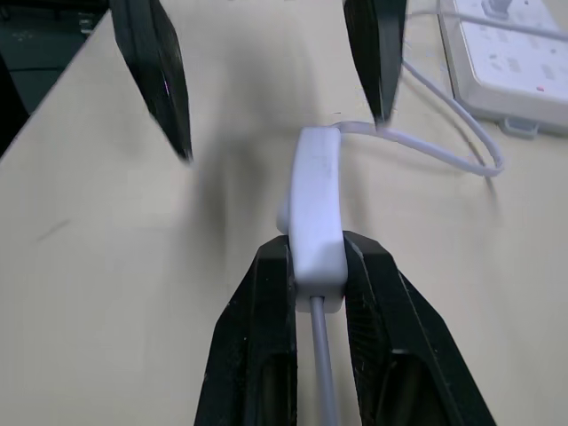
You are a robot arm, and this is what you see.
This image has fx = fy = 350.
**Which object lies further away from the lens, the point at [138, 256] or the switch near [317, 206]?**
point at [138, 256]

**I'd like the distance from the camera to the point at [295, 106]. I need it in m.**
0.234

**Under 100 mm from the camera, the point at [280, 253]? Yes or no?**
Yes

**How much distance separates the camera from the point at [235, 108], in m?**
0.224

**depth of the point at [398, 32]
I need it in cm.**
10.4

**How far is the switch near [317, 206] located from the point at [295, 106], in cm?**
15.6

